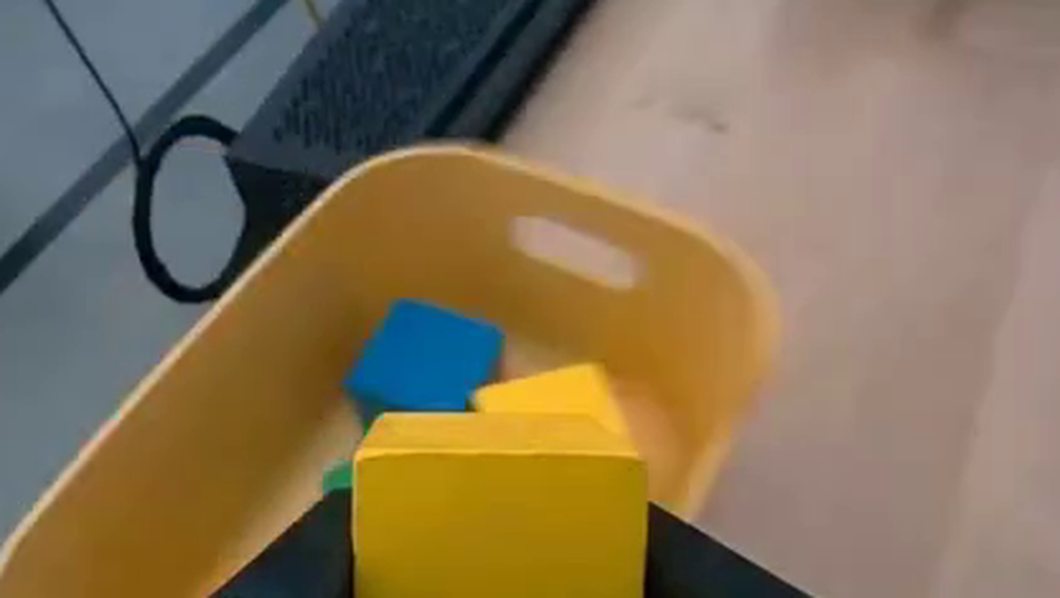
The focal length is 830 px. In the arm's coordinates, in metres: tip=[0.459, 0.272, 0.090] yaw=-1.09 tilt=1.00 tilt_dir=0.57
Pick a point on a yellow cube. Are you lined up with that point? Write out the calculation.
Yellow cube: at (499, 576)
Spot straight below the gripper: (487, 540)
Offset right in the image ≈ 0.001 m
Offset up in the image ≈ -0.015 m
Image right, in the arm's axes = (cos(yaw), sin(yaw)) = (cos(-1.09), sin(-1.09)) = (0.462, -0.887)
Image up, in the arm's axes = (-sin(yaw), cos(yaw)) = (0.887, 0.462)
Move = offset right * image right + offset up * image up = 0.001 * (0.462, -0.887) + (-0.015) * (0.887, 0.462) = (-0.013, -0.008) m
New position = tip + move = (0.459, 0.272) + (-0.013, -0.008) = (0.446, 0.264) m
Distance to move = sqrt((-0.013)^2 + (-0.008)^2) = 0.015 m
Lined up (within 0.02 m)? 0.015 < 0.02, so yes
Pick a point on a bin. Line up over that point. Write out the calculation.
Bin: at (430, 263)
Spot straight below the gripper: (487, 540)
Offset right in the image ≈ -0.012 m
Offset up in the image ≈ 0.102 m
Image right, in the arm's axes = (cos(yaw), sin(yaw)) = (cos(-1.09), sin(-1.09)) = (0.462, -0.887)
Image up, in the arm's axes = (-sin(yaw), cos(yaw)) = (0.887, 0.462)
Move = offset right * image right + offset up * image up = -0.012 * (0.462, -0.887) + 0.102 * (0.887, 0.462) = (0.085, 0.058) m
New position = tip + move = (0.459, 0.272) + (0.085, 0.058) = (0.544, 0.330) m
Distance to move = sqrt(0.085^2 + 0.058^2) = 0.103 m
Lined up before moving (within 0.02 m)? 0.103 >= 0.02, so no
